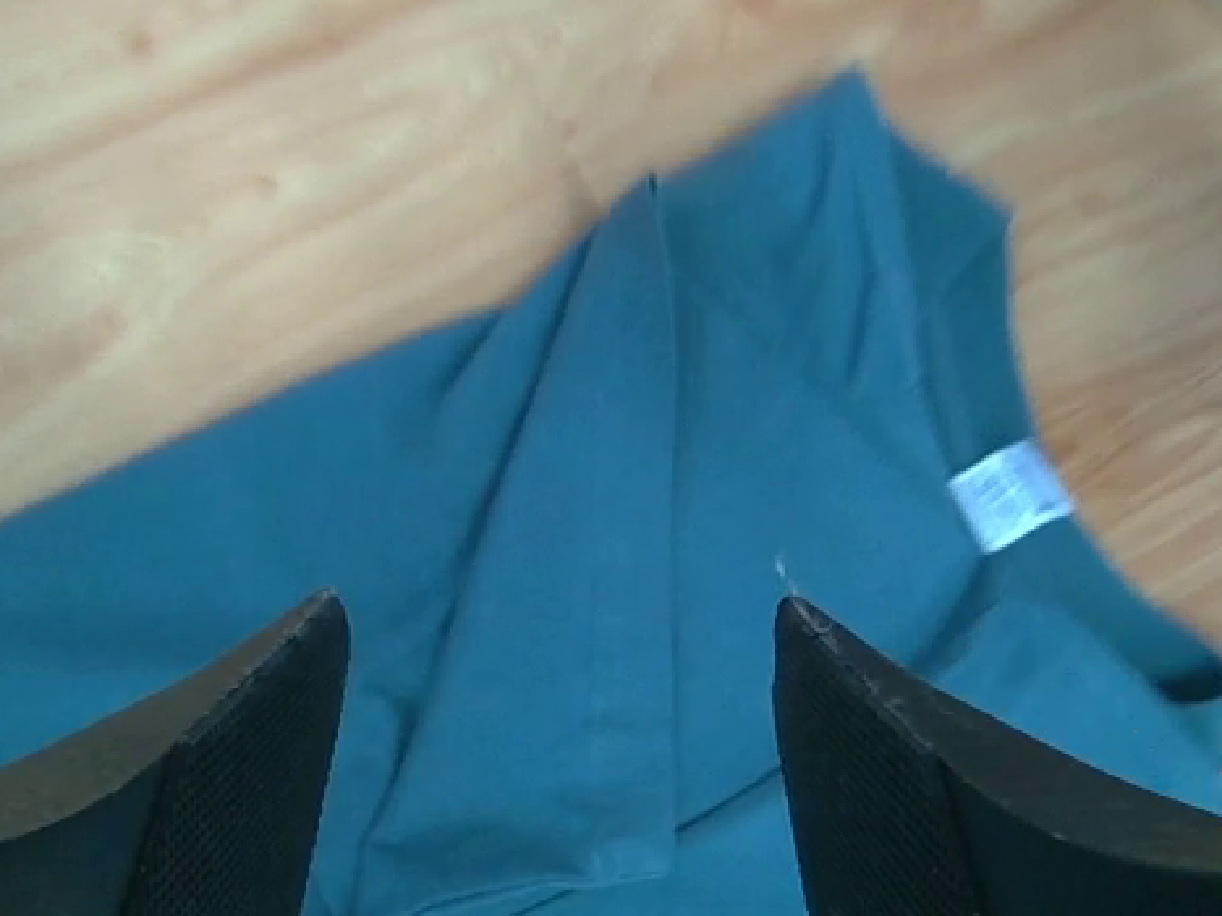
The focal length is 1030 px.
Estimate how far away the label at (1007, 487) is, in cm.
31.2
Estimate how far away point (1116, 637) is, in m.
0.317
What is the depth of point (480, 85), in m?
0.300
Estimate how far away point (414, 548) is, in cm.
28.3
